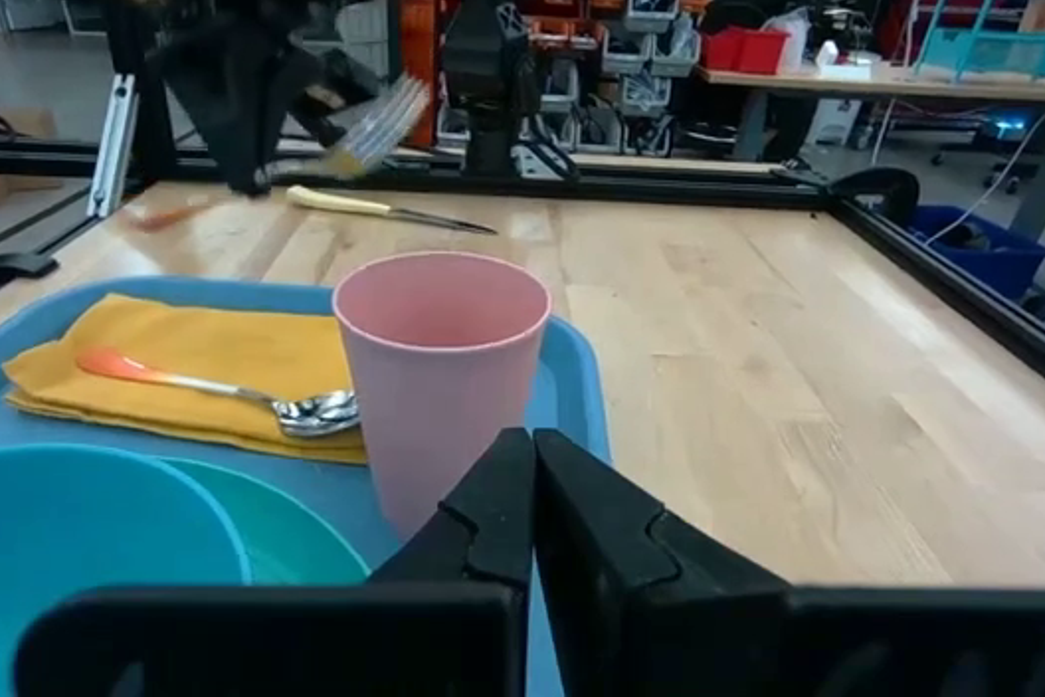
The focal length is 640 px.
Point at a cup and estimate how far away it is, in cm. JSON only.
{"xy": [442, 311], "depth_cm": 27.0}
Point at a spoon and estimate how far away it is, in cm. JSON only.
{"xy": [317, 416], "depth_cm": 31.8}
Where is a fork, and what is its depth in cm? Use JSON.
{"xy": [392, 103], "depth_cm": 36.8}
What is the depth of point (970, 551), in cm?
27.7
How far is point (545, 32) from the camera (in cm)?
202.1
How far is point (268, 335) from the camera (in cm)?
39.1
